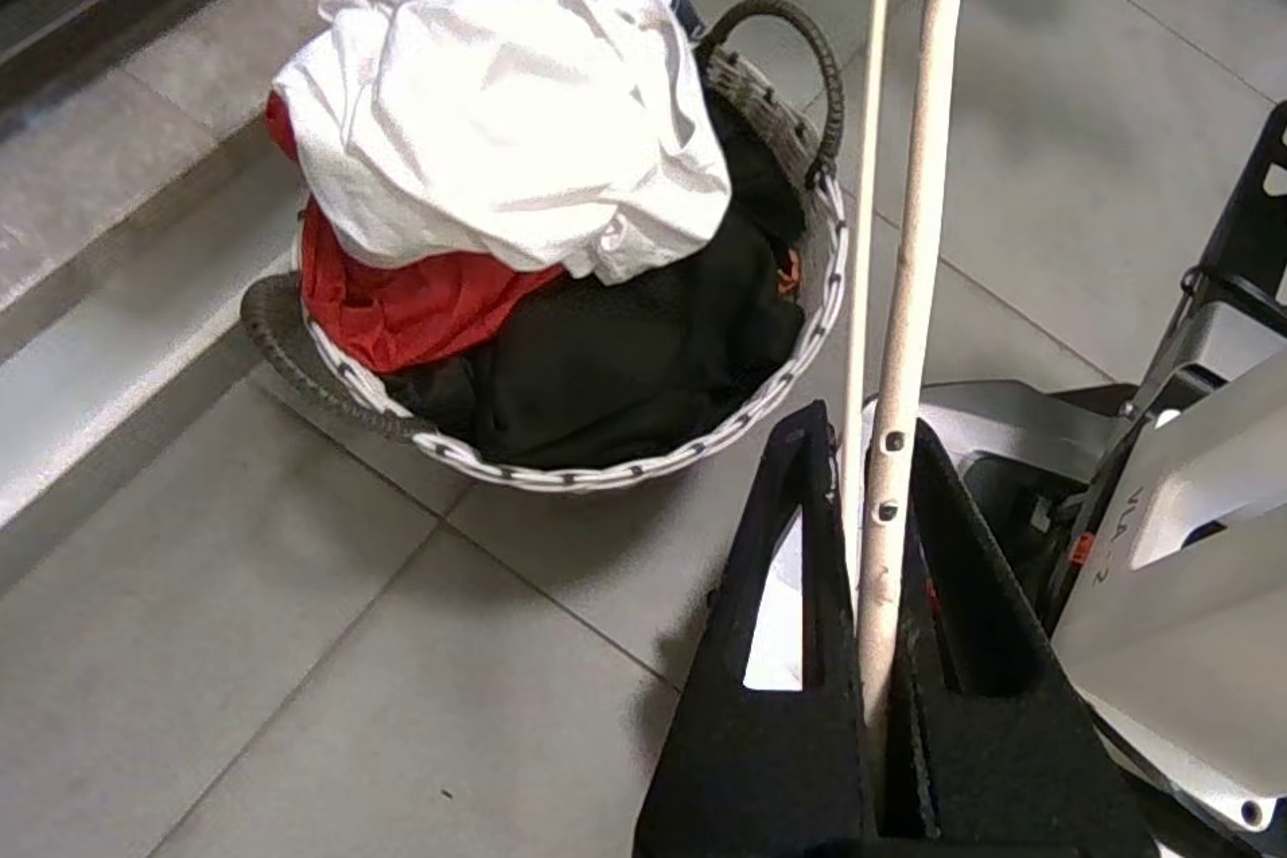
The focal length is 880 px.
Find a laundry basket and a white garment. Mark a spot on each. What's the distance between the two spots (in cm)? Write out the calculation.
Laundry basket: at (354, 387), depth ≈ 53.3 cm
White garment: at (492, 94), depth ≈ 48.7 cm
Gap in the image plane ≈ 18.7 cm
Depth gap = 53.3 − 48.7 = 4.6 cm
Distance = √(gap in the image plane² + depth gap²) = √(18.7² + 4.6²) = 19.3 cm
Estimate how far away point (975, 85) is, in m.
1.172
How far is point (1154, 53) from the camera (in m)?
1.269
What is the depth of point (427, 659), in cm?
80.0
